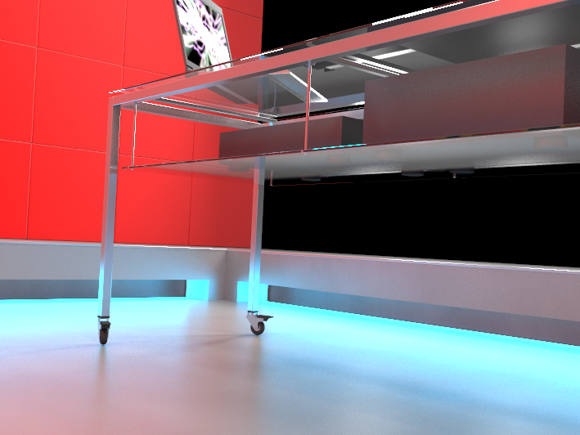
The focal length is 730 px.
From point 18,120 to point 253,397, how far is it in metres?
2.78

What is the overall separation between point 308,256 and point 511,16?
212 cm

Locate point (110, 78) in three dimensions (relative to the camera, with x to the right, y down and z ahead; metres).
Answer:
(-1.00, -0.78, 4.02)

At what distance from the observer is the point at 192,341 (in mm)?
2094

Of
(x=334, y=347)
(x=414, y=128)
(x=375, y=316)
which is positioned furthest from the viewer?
(x=375, y=316)

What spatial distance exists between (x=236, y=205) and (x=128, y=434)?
140 inches

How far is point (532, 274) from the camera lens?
2357 mm

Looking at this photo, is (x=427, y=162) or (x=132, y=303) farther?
(x=132, y=303)

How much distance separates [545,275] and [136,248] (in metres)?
1.76

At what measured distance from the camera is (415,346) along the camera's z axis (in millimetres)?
2230

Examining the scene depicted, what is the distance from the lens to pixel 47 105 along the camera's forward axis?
3.78 meters

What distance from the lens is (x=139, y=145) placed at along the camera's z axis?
4152mm

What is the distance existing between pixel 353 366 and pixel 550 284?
33.6 inches

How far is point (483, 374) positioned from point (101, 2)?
10.2ft

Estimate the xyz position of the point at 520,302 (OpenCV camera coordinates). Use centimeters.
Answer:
(75, 28, 238)

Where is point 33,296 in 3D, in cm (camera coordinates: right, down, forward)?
(-111, 34, 313)

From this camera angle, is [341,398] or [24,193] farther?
[24,193]

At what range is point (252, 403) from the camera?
4.37ft

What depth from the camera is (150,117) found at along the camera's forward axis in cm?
420

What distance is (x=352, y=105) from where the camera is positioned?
2.00m

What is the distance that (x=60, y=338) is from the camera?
2012 mm

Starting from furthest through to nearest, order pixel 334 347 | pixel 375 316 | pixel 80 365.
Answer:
pixel 375 316 → pixel 334 347 → pixel 80 365

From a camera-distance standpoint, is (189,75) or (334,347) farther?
(334,347)
